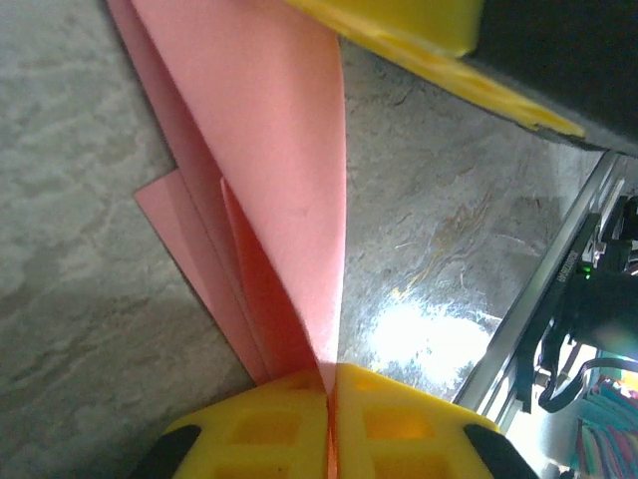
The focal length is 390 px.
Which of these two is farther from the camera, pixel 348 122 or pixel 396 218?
pixel 396 218

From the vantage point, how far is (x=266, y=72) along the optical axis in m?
0.066

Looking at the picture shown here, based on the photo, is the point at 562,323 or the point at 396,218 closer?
the point at 396,218

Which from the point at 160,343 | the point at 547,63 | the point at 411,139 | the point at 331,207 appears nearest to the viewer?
the point at 547,63

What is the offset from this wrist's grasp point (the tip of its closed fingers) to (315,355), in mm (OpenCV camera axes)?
(-3, -10, -9)

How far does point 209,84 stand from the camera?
5.9cm

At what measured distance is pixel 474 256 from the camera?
0.163m

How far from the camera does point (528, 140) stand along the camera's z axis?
0.624 ft

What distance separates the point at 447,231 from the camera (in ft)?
0.457

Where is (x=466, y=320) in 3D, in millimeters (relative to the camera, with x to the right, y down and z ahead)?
(62, 35, 169)

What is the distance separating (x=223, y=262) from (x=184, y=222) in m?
0.010

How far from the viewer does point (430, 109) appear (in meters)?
0.115

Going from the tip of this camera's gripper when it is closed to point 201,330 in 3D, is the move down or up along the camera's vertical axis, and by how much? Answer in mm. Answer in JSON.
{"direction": "up", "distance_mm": 19}

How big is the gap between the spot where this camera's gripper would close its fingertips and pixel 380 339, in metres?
0.030

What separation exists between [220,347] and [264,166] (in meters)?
0.035

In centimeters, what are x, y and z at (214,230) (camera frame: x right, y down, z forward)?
(-1.9, -0.2, 6.6)

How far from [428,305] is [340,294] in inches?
2.25

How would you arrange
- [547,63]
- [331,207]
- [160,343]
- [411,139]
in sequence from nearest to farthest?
[547,63]
[160,343]
[331,207]
[411,139]

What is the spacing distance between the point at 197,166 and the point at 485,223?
138 mm

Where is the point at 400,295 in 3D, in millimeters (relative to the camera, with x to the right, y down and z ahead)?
(24, 17, 122)

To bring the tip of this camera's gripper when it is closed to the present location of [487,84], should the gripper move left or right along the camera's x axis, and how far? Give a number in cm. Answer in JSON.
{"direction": "right", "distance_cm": 2.0}

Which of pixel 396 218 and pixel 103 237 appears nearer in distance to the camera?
pixel 103 237

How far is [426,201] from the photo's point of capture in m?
0.124

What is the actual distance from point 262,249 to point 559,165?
0.243 meters

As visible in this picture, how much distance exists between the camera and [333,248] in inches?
3.44

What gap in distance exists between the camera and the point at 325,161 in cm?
8.2

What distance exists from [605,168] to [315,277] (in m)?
0.426
